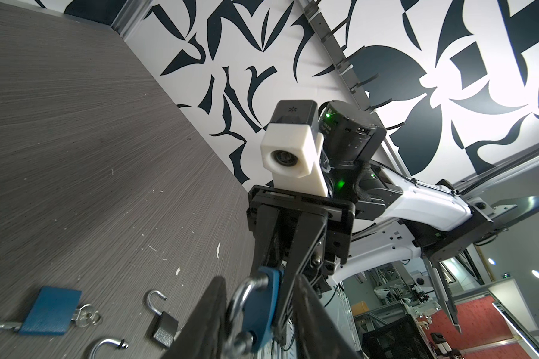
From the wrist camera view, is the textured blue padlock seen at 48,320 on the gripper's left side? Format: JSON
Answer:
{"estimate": true}
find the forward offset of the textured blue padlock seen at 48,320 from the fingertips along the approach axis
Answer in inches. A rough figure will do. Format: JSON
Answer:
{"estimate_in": 2}
